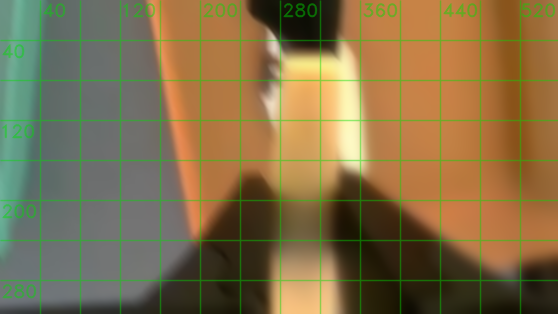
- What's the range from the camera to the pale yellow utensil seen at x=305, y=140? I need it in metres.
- 0.095m, roughly.
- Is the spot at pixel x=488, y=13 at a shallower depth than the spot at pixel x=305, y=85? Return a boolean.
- False
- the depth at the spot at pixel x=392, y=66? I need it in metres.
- Around 0.265m.
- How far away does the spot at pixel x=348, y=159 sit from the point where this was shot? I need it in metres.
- The spot at pixel x=348, y=159 sits about 0.266m away.
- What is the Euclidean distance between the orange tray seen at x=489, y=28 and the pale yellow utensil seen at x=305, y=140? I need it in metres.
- Somewhere around 0.217m.
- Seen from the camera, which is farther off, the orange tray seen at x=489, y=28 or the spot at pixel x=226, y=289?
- Probably the orange tray seen at x=489, y=28.
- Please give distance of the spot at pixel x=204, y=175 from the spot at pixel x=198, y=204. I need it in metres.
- Close to 0.014m.
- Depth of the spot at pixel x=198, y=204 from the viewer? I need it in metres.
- About 0.249m from the camera.
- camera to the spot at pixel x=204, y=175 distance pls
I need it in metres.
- Estimated at 0.249m.
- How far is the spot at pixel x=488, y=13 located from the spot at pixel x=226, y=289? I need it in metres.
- 0.255m or so.
